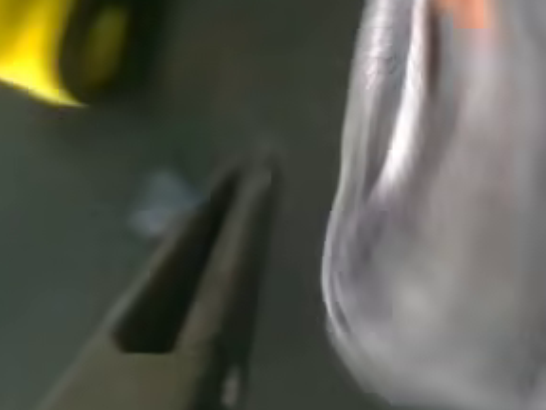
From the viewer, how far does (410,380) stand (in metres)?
0.226

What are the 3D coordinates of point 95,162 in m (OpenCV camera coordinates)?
(-0.077, -0.019, 0.291)

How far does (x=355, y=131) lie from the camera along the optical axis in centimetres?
22.2

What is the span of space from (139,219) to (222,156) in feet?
0.179

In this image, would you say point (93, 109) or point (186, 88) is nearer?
point (186, 88)

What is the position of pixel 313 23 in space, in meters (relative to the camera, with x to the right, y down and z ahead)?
(0.015, -0.065, 0.223)

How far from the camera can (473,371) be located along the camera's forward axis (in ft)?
0.699

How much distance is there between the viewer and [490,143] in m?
0.193

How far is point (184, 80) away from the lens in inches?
10.14

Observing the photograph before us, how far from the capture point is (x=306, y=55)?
0.744 feet

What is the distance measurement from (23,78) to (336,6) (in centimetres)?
12.8

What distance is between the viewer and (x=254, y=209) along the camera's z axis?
0.378ft

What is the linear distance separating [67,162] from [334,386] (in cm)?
15.8

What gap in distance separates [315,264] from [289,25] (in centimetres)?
9.0

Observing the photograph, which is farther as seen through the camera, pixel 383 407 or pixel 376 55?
pixel 383 407

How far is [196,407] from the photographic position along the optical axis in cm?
7.9

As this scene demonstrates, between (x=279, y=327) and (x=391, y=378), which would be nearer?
(x=391, y=378)

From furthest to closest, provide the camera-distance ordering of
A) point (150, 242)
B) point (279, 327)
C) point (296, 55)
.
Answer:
point (150, 242)
point (279, 327)
point (296, 55)

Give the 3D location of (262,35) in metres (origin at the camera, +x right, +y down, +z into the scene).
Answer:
(-0.003, -0.064, 0.235)

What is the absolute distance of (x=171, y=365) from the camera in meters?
0.084

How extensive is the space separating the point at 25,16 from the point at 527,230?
7.83 inches

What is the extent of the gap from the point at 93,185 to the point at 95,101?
46mm

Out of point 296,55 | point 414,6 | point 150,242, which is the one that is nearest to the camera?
point 414,6
